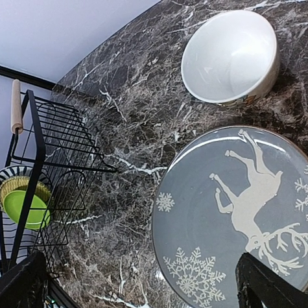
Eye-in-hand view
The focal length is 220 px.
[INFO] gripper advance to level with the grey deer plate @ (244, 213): 102 millimetres
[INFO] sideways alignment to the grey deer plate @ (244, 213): Right by 107 millimetres
